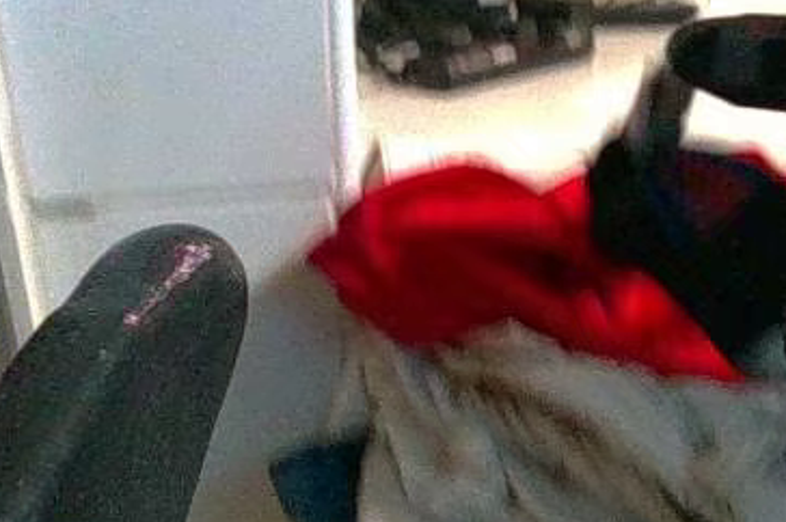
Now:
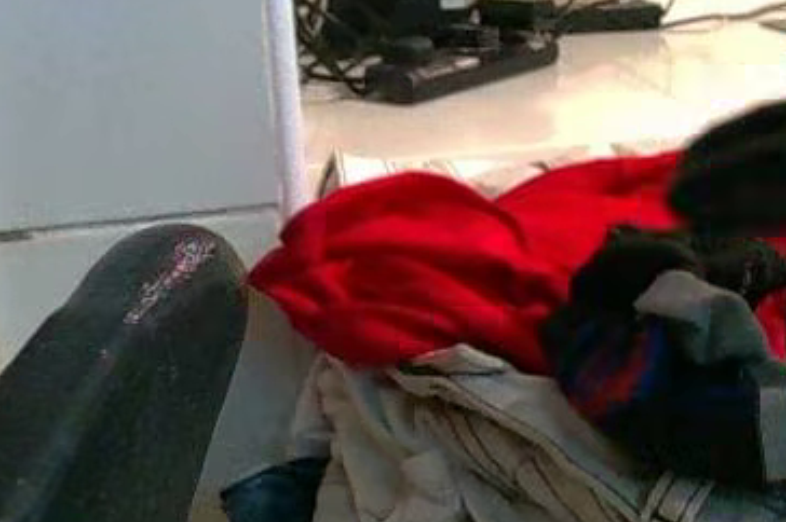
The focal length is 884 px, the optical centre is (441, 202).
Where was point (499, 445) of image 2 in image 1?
[545, 425]
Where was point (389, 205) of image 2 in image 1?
[439, 194]
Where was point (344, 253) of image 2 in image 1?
[396, 237]
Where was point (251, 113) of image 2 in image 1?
[309, 97]
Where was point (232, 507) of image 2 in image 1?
[279, 482]
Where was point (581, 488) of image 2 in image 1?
[628, 470]
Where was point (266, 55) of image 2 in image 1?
[326, 41]
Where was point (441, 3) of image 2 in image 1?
out of view
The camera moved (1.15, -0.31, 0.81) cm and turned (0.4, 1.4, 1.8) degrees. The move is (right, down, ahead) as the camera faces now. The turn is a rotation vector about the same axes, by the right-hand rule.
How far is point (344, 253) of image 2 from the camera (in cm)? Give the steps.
Same point in image 1: (396, 237)
Lens distortion: small
Corrected for the turn = (396, 237) rotated by (-0.4, -1.4, -1.8) degrees = (376, 245)
Disparity in x = 376 - 344 = 32 px
Pixels from centre = 376 - 441 = -65 px
Depth = (focal length * move right - pixels from centre * move ahead) / disparity = (884 * 1.15 - (-65) * 0.81) / 32 = (1016.6 - (-52.65)) / 32 = 1069.25 / 32 = 33.4 cm
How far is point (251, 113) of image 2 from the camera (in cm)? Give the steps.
Same point in image 1: (309, 97)
Lens distortion: small
Corrected for the turn = (309, 97) rotated by (-0.4, -1.4, -1.8) degrees = (284, 107)
Disparity in x = 284 - 251 = 33 px
Pixels from centre = 284 - 441 = -157 px
Depth = (focal length * move right - pixels from centre * move ahead) / disparity = (884 * 1.15 - (-157) * 0.81) / 33 = (1016.6 - (-127.17)) / 33 = 1143.77 / 33 = 34.7 cm
